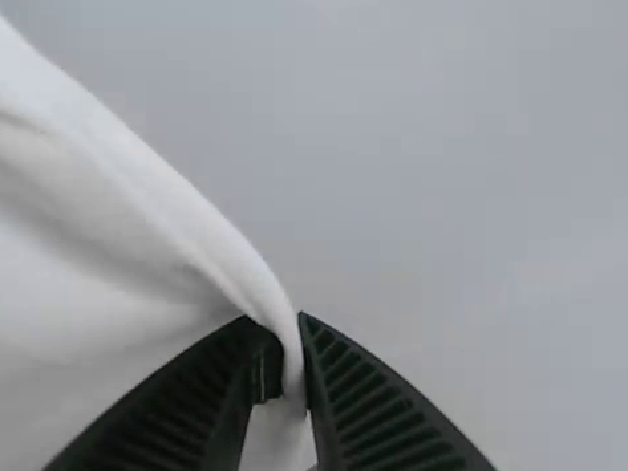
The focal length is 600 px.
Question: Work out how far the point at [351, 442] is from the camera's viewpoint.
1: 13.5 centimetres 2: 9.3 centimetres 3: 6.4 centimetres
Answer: 2

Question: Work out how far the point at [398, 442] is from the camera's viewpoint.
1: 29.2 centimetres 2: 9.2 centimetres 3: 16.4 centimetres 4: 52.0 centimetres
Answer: 2

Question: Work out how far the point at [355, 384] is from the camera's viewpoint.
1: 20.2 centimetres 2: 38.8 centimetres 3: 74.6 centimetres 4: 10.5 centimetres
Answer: 4

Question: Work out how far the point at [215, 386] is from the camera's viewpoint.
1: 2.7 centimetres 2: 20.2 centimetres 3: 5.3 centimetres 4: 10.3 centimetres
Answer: 4

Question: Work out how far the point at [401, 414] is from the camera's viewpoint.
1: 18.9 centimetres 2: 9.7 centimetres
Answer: 2

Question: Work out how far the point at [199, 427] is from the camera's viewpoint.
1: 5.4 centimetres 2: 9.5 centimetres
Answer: 2

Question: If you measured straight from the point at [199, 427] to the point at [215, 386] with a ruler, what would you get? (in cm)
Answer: 1.0 centimetres.

